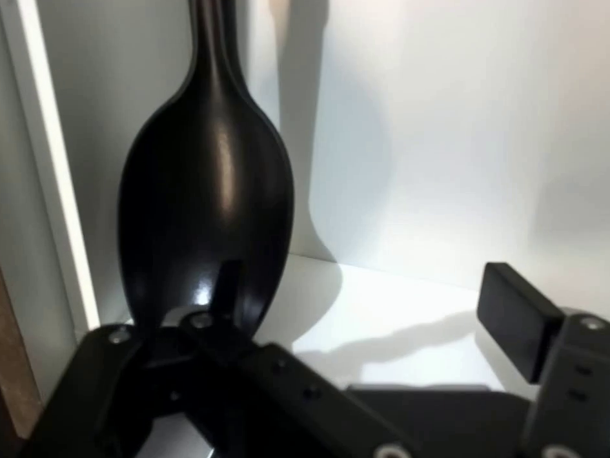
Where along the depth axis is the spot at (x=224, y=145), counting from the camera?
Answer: 14.8 cm.
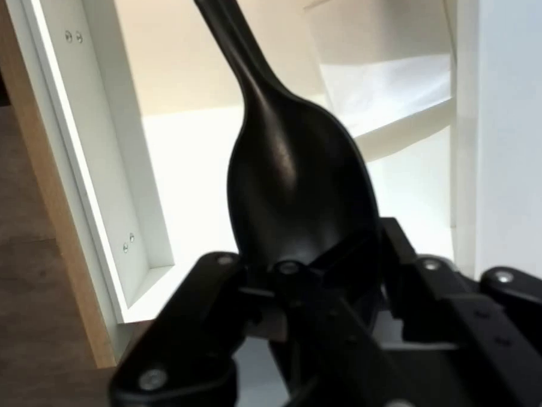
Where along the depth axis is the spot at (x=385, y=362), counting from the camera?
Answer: 7.9 cm.
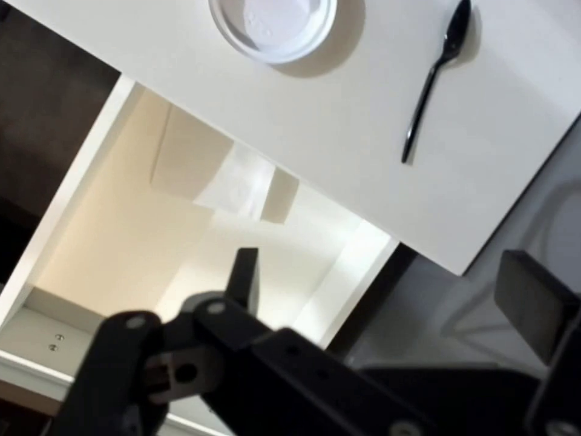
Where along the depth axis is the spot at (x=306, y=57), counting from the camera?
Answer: 34.7 cm.
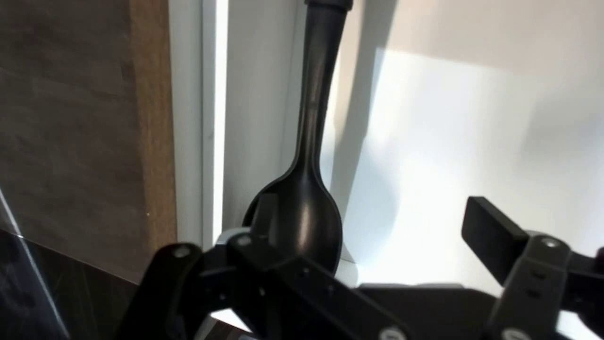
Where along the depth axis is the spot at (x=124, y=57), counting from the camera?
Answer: 114.8 cm.
